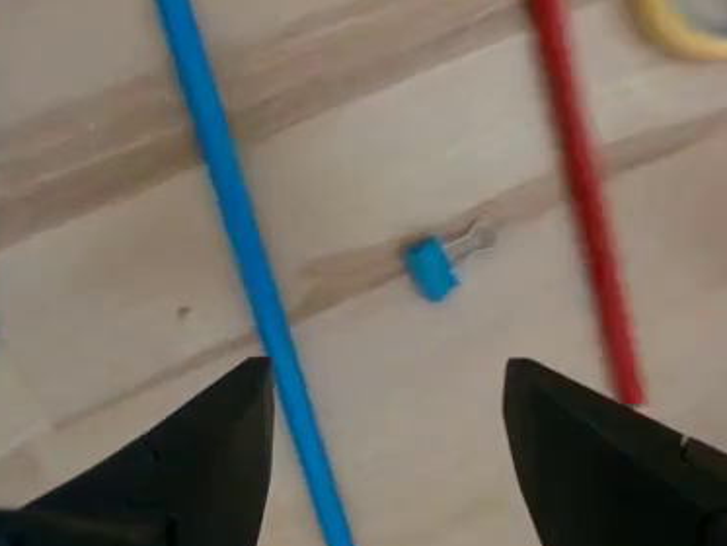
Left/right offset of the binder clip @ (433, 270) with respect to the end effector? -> Right: 1.8 centimetres.
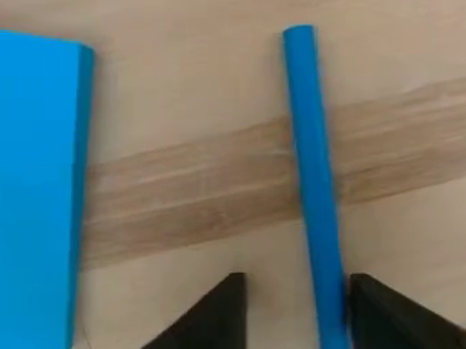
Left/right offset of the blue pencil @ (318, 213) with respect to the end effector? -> Right: 0.4 centimetres.
